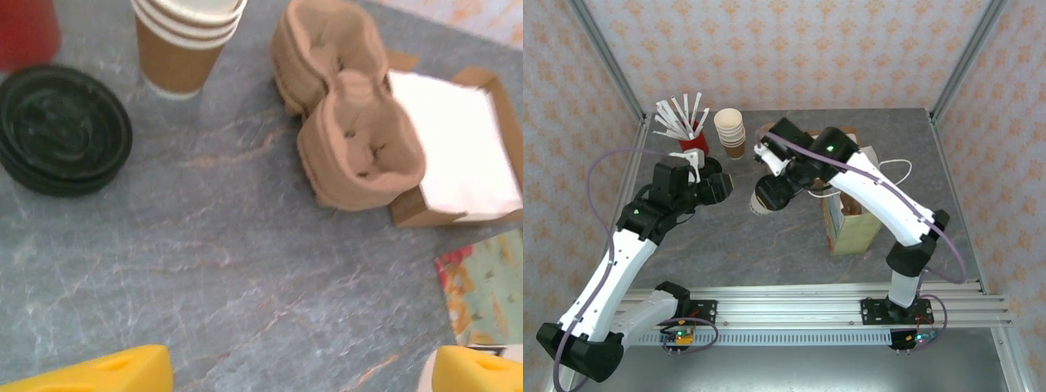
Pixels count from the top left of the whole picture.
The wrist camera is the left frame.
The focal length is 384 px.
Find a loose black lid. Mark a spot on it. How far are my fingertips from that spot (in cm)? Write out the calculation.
Where the fingertips would meet: pixel (301, 363), depth ≈ 9.4 cm
Loose black lid: pixel (58, 129), depth ≈ 28.4 cm
Ahead = object depth - fingertip depth = 28.4 - 9.4 = 19.0 cm
Right of the fingertips ≈ -18.0 cm
Down from the fingertips ≈ -10.4 cm
Straight-line distance = √(ahead² + right² + down²) = √(19.0² + (-18.0)² + (-10.4)²) = 28.2 cm
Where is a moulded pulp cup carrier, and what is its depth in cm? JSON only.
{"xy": [355, 132], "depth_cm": 39.2}
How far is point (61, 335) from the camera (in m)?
0.281
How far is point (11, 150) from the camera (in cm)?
26.5
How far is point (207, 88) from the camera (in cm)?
40.6
